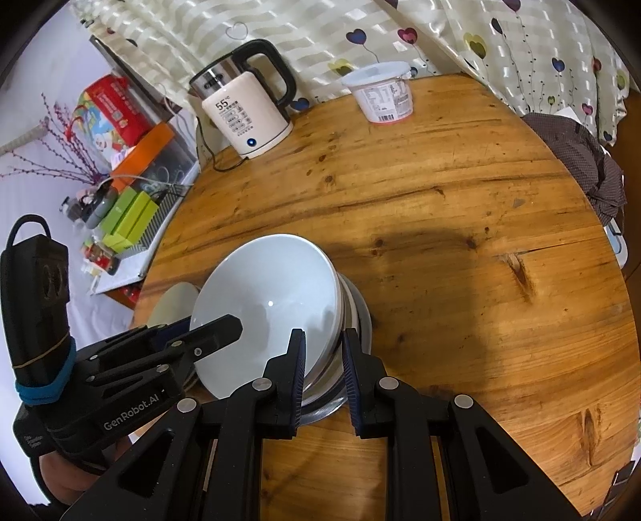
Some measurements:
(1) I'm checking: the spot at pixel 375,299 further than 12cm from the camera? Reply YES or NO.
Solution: YES
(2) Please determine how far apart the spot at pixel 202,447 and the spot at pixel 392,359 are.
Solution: Somewhere around 15cm.
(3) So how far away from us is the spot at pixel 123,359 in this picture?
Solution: 13cm.
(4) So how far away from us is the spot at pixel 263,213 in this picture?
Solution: About 35cm from the camera.
